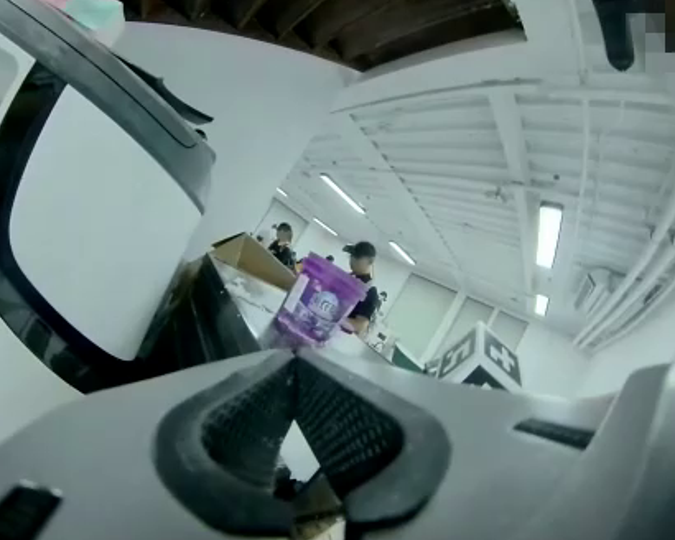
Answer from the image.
Q1. I want to know how far the tub is from the camera. Use a full sentence. (Use "null" if it's out of view.)
A1. The tub lies at roughly 51.7 cm from the camera.

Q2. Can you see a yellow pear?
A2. no

Q3. How far does the spot at pixel (316,58) lie from the point of view of this shot? Use a full sentence.
A3. The camera's distance to the spot at pixel (316,58) comes out to 138.4 cm.

